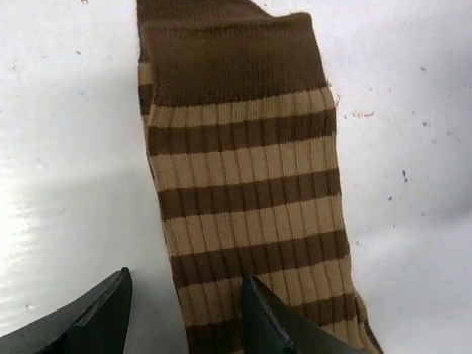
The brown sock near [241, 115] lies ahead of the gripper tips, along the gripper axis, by 0.06 meters.
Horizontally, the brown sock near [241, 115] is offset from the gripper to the right.
